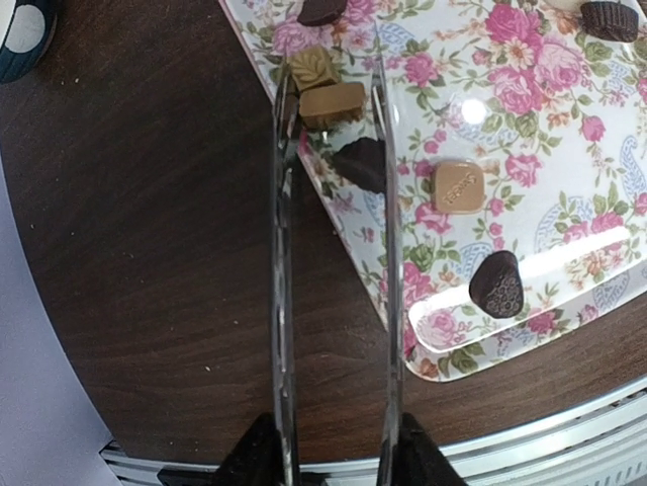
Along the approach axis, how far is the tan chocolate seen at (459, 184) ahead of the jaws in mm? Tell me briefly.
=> About 90 millimeters, forward only.
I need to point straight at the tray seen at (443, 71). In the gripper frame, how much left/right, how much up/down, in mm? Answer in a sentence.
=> In the gripper frame, pointing the fingers straight at the tray seen at (443, 71) calls for a shift of 54 millimeters right and 108 millimeters up.
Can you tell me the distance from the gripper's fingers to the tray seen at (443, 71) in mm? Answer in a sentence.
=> Distance is 164 millimeters.
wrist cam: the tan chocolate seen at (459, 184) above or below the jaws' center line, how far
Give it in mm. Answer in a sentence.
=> The tan chocolate seen at (459, 184) is 53 millimeters up.
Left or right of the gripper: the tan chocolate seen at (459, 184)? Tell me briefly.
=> Right!
